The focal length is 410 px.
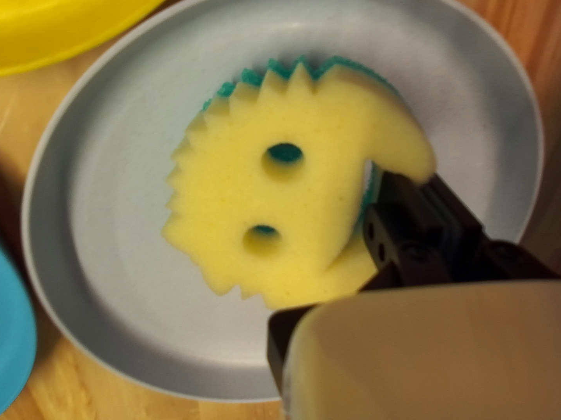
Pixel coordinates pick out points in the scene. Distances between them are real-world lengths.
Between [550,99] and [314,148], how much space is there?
0.513ft

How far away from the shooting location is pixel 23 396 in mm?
254

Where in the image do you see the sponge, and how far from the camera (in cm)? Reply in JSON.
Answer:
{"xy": [306, 186], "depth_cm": 14.5}

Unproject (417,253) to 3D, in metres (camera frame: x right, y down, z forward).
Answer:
(0.037, 0.012, 0.115)

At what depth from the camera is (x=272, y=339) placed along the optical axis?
9.8 centimetres

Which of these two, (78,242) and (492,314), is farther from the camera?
(78,242)

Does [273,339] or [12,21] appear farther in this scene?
[12,21]

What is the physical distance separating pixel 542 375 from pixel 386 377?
0.075 ft

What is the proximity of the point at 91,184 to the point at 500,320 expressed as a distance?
166mm

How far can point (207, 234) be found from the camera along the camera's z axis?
15.3cm

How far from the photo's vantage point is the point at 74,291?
0.203 m

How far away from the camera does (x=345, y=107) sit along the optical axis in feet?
0.437

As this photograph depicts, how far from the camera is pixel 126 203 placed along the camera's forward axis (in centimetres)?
19.2

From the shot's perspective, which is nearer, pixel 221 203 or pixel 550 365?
pixel 550 365

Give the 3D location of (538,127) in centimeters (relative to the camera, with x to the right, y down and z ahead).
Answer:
(11.7, -3.8, 20.0)

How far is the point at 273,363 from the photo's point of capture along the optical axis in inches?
3.86

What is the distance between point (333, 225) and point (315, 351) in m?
0.085

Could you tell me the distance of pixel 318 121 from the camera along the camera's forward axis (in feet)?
0.442
